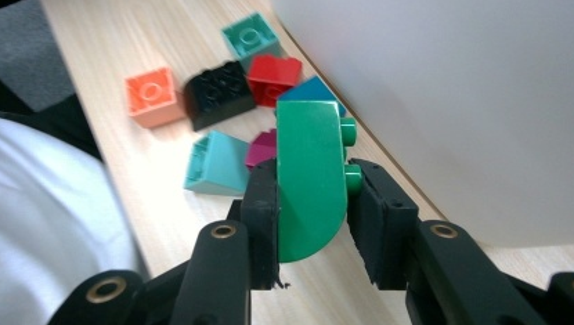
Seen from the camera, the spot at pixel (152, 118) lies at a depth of 8.0 inches.
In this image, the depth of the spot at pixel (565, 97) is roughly 3.0 inches.
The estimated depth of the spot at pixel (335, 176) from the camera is 3.6 inches.
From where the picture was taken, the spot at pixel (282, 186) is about 3.6 inches away.
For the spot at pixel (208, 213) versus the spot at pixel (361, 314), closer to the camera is the spot at pixel (361, 314).
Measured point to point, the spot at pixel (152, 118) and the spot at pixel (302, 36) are 4.6 inches apart.
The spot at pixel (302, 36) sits 8.1 inches from the camera.
